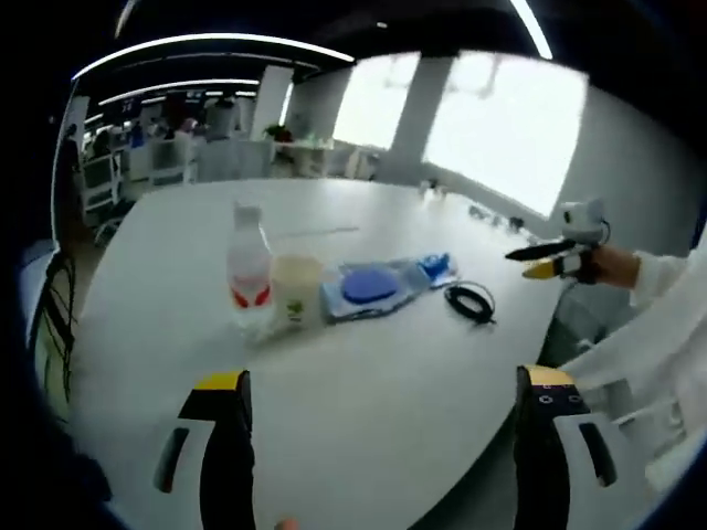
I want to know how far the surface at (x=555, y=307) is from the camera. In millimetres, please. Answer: 586
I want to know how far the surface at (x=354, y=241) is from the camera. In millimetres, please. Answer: 598
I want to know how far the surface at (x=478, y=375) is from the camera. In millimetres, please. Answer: 316
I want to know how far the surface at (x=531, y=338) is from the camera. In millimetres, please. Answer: 423
